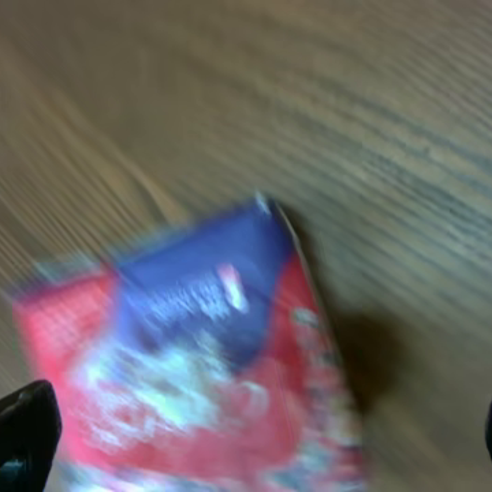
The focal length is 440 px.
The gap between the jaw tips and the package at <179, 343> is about 4 in.
